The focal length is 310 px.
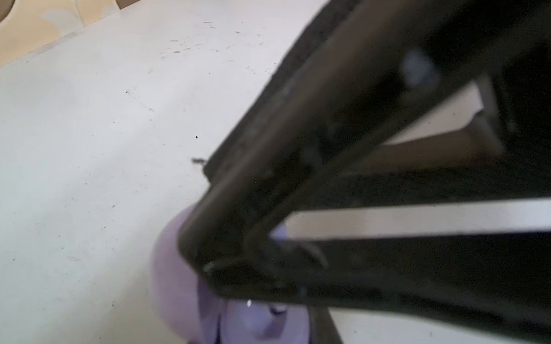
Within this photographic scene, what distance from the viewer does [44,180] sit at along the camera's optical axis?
245 mm

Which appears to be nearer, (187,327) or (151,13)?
(187,327)

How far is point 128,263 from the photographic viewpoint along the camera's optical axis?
0.194m

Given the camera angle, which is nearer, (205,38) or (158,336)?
(158,336)

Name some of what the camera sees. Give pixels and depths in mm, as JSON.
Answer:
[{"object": "lavender charging case", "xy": [177, 277], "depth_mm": 71}]

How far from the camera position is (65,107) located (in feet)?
1.031

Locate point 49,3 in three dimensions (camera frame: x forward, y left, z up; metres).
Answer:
(0.447, 0.359, 0.250)

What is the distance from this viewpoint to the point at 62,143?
27.4 centimetres

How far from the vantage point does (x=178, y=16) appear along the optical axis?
1.586ft

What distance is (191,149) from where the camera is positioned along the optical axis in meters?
0.260

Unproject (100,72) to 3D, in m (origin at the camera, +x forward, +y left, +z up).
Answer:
(0.362, 0.218, 0.116)

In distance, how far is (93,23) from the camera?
0.485 m

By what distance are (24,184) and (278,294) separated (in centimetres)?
27.6

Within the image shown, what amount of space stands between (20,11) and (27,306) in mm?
445

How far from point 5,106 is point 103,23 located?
0.231 meters

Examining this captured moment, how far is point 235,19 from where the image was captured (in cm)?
45.5

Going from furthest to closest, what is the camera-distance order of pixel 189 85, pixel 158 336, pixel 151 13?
pixel 151 13 > pixel 189 85 > pixel 158 336

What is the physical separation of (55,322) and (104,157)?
127mm
